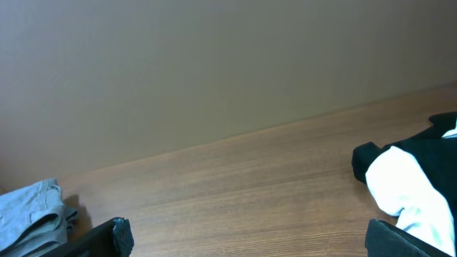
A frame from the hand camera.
**Question:** What lateral offset do the fingertips have to make up to be aligned with the white garment at 407,198?
A) right: 17.6 centimeters
B) left: 17.6 centimeters
**Answer:** A

**Question:** In the approach direction, what's the distance between the fingertips and the white garment at 407,198?
A) 22.4 centimeters
B) 15.9 centimeters
**Answer:** B

